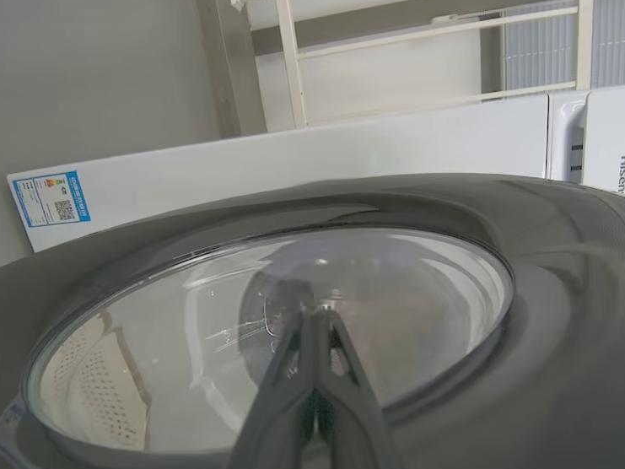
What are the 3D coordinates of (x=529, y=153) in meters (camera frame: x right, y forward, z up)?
(0.213, 0.401, 0.079)

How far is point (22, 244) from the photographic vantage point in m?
0.56

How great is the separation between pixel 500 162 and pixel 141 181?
40.1cm

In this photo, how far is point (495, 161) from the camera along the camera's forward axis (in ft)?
1.34

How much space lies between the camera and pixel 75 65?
2.131 feet

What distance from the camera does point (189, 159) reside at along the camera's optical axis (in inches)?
18.69

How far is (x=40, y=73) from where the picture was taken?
1.947 ft

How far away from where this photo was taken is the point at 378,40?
109.0 centimetres

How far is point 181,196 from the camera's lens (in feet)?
1.62

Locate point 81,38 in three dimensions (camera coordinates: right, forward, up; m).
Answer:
(-0.364, 0.662, 0.309)

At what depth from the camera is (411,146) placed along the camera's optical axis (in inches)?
16.40

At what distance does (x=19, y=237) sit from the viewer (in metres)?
0.56

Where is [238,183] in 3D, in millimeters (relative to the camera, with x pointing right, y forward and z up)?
(-83, 471, 56)

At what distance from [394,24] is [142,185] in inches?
33.93
